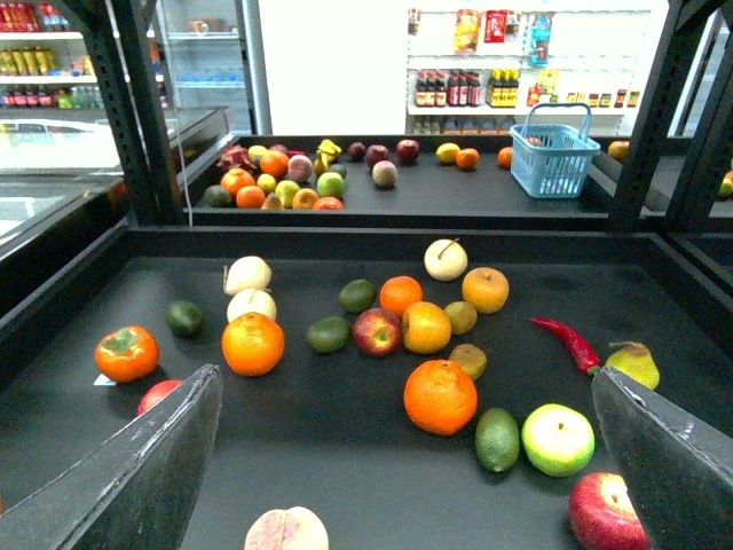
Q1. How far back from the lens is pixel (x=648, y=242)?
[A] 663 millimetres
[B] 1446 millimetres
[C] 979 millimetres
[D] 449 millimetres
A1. C

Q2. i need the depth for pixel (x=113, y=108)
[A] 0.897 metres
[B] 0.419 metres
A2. A

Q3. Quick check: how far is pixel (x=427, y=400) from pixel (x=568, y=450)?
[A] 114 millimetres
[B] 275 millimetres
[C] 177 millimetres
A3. C

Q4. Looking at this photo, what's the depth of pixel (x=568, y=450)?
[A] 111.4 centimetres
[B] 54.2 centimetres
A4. B

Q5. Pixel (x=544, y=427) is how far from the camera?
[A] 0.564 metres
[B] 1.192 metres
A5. A

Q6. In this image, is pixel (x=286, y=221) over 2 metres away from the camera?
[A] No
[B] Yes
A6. A

